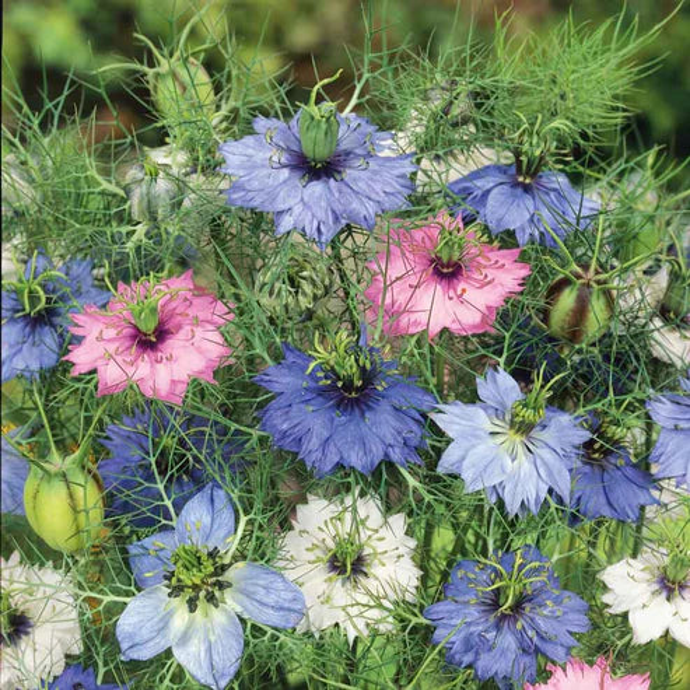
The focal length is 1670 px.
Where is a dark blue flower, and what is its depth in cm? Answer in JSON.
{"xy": [321, 182], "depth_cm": 39.1}
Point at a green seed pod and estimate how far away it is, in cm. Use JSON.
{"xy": [65, 505], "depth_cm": 39.4}
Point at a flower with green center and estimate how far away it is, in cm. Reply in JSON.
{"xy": [511, 444], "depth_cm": 37.8}
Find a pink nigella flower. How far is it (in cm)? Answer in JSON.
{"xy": [153, 338], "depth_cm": 40.2}
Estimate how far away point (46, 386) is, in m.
0.45
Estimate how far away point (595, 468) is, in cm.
40.3
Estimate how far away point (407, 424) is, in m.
0.38
